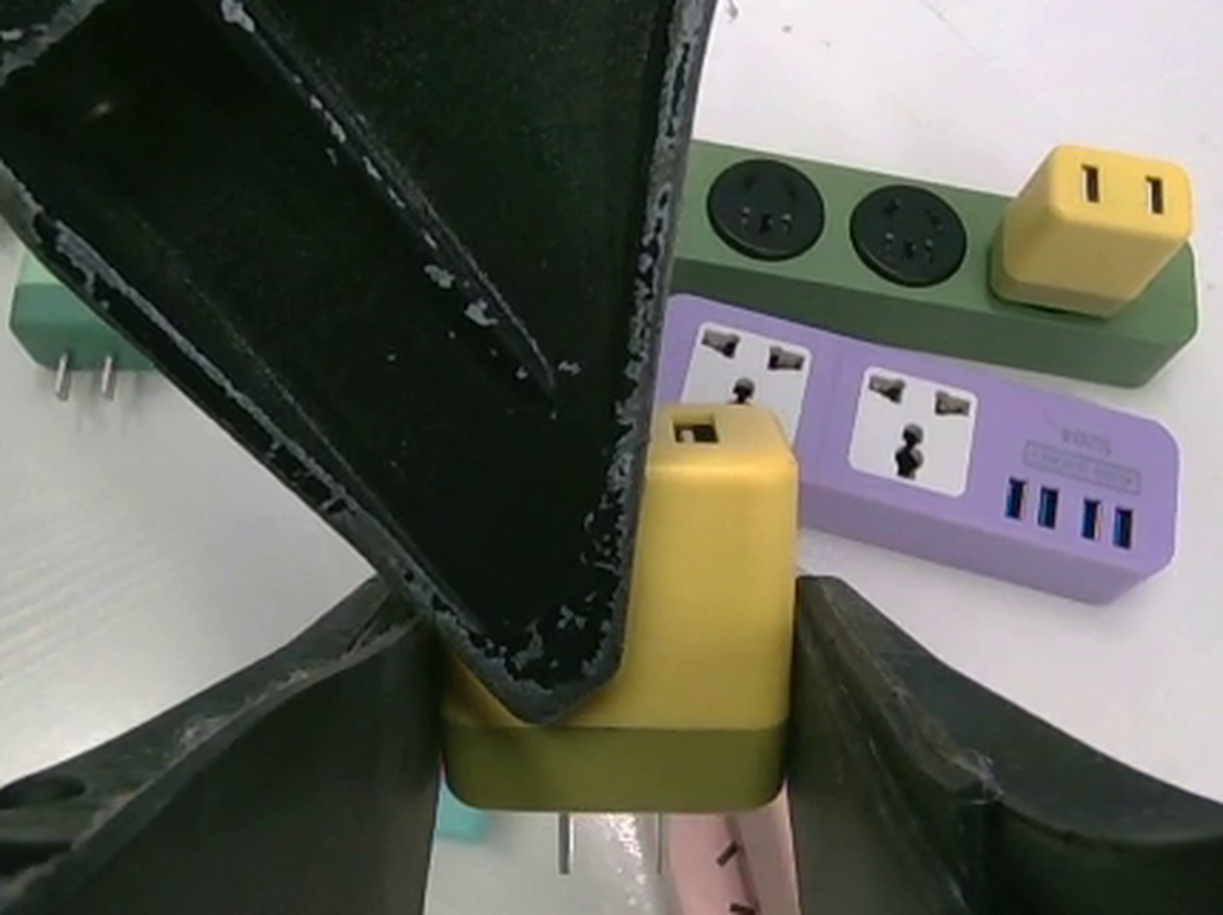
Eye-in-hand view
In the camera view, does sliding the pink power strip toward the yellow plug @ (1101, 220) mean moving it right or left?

right

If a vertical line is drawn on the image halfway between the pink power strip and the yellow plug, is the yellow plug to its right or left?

right

